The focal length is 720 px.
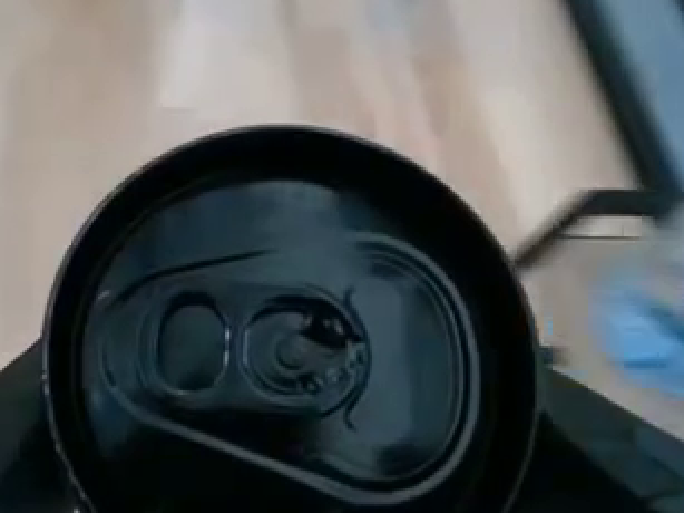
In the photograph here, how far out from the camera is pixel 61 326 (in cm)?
8.0

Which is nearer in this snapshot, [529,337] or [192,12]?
[529,337]

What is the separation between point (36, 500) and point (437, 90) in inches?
19.61

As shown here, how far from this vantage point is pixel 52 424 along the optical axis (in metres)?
0.077

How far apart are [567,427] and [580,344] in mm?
224

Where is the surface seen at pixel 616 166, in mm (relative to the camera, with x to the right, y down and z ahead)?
(187, -64, 559)

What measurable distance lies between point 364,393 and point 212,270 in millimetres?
23

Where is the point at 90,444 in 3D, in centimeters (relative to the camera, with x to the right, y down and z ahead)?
(-2.9, 2.2, 8.0)

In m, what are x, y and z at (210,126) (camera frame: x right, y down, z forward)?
(-0.086, -0.085, 0.466)

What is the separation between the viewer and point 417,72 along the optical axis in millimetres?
546

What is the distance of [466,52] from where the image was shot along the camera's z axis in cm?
57.1

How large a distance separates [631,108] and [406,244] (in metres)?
0.537

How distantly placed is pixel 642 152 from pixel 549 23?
13.1 cm

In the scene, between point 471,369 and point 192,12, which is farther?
point 192,12

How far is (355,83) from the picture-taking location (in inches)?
20.57

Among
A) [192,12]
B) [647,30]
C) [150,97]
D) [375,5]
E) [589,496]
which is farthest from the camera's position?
[647,30]

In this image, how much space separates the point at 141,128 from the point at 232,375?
15.51 inches

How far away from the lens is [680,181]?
0.552 meters

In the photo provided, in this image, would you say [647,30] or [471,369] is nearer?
[471,369]

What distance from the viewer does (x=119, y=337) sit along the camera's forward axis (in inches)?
3.27

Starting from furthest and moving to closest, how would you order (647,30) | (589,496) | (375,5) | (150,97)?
(647,30), (375,5), (150,97), (589,496)

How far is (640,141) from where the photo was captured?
0.567 meters

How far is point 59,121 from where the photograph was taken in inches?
17.01
